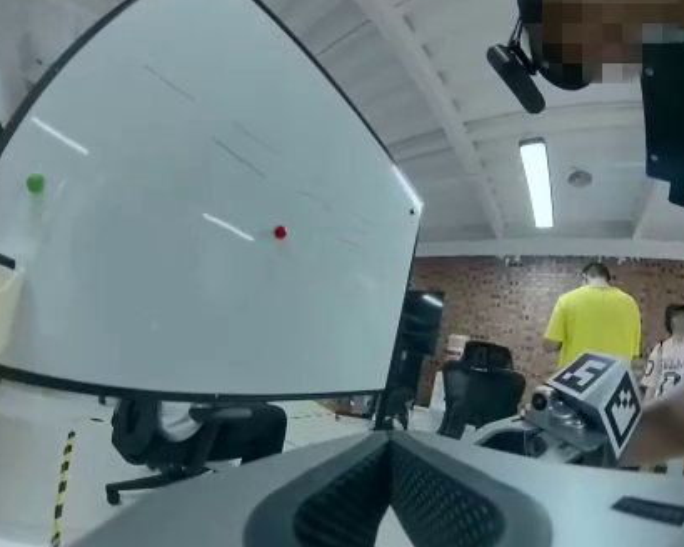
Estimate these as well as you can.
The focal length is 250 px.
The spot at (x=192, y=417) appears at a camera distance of 0.877 m.
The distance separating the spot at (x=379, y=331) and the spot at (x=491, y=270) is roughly 3.341 m.
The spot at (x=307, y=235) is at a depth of 0.790 m.
